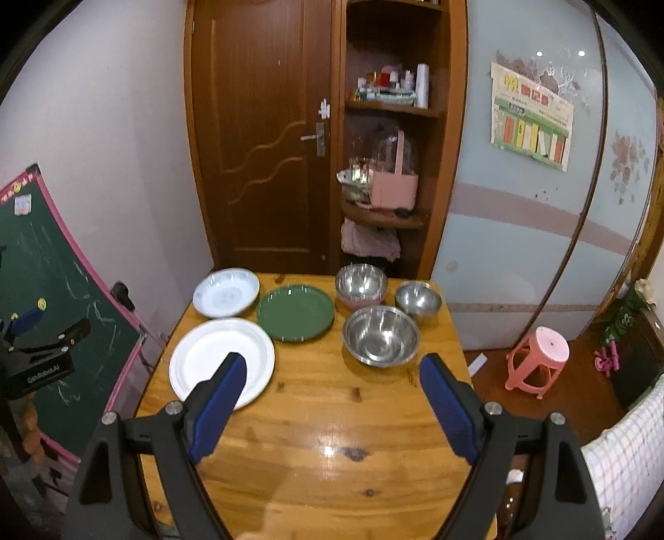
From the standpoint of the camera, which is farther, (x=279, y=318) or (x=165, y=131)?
(x=165, y=131)

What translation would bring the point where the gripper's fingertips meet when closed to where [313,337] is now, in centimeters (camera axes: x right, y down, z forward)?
(-4.1, 6.7, 38.4)

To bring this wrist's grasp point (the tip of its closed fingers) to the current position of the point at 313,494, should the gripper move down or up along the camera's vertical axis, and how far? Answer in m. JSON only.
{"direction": "down", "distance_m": 0.275}

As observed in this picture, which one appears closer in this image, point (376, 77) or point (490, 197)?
point (490, 197)

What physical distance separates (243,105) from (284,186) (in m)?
0.56

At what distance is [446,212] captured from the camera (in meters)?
0.77

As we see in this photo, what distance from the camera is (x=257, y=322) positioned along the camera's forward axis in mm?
537

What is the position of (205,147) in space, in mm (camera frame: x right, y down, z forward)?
(-765, -834, 1216)

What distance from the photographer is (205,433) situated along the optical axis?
69 millimetres

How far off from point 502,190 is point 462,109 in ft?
1.06

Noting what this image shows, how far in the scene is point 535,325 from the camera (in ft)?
3.70

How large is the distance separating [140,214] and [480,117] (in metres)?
1.42

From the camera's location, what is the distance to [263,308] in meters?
0.57

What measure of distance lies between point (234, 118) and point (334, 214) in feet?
2.77

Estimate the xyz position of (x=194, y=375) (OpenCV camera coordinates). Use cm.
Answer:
(-27.8, 17.9, 43.4)

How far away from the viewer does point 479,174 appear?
0.68 m

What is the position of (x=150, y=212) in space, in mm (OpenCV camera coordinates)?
(-898, -362, 976)

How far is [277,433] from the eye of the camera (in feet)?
1.20

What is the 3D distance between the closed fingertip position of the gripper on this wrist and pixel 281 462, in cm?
32.1

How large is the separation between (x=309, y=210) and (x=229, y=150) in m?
0.62

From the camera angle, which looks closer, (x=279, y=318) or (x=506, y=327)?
(x=279, y=318)

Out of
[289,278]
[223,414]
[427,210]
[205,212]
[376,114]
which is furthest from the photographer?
[205,212]

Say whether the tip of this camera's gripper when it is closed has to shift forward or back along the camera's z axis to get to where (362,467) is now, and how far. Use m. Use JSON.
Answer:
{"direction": "forward", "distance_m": 0.191}

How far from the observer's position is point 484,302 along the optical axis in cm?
103.6

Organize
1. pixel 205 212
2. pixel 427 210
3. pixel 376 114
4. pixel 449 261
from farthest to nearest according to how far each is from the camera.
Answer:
pixel 205 212
pixel 376 114
pixel 449 261
pixel 427 210

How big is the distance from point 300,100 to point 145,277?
1193 millimetres

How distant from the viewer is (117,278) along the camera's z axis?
2.615ft
